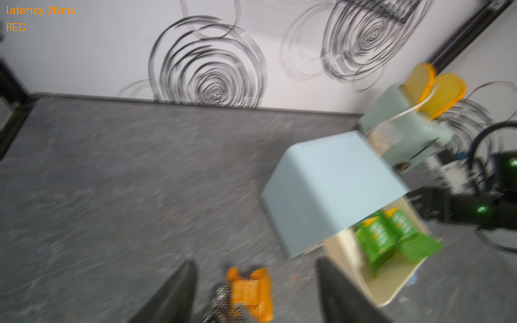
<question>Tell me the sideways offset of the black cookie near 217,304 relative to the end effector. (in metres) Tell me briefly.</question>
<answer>Something like 0.059 metres left.</answer>
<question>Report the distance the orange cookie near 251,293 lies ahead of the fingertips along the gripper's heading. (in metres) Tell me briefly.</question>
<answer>0.104 metres.</answer>
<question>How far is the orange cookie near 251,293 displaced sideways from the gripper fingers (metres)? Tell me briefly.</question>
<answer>0.009 metres left, roughly.</answer>
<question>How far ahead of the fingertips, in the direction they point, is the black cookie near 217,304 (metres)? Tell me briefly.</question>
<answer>0.089 metres from the fingertips.</answer>
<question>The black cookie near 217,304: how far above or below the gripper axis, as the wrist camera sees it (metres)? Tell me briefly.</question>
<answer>0.209 metres down in the tool frame.</answer>
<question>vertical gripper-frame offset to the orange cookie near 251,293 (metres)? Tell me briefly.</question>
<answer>Move 0.211 metres down.</answer>
